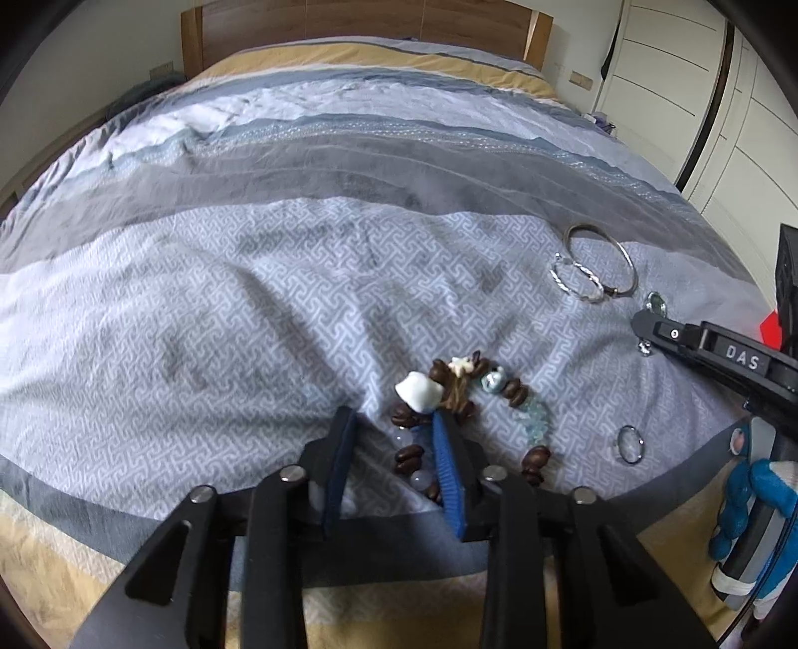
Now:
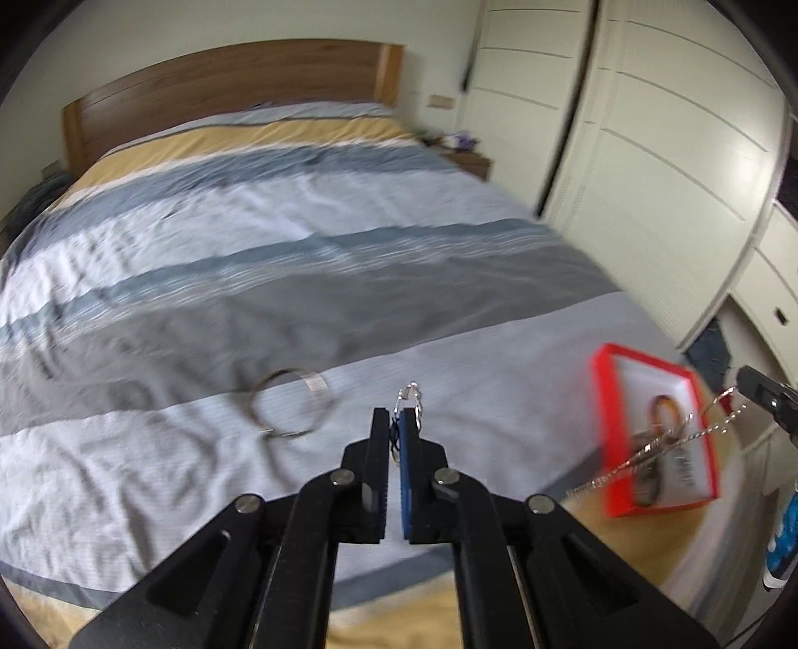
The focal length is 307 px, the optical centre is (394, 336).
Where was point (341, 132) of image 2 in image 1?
[499, 80]
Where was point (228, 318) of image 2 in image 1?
[497, 165]
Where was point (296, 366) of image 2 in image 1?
[597, 226]
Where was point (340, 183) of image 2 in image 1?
[530, 114]
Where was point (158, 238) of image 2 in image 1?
[344, 99]
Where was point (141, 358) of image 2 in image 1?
[378, 165]
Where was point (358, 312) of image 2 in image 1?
[621, 209]
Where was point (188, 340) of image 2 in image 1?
[451, 166]
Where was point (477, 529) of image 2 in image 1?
on the gripper
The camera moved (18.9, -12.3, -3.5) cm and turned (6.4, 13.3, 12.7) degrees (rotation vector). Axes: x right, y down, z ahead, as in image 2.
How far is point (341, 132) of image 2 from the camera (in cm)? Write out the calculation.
In image 1: (499, 80)
Lens distortion: too large to triangulate
Estimated depth ≈ 99.3 cm
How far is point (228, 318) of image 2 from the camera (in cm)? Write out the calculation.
In image 1: (497, 165)
Lens distortion: too large to triangulate
Estimated depth ≈ 31.0 cm
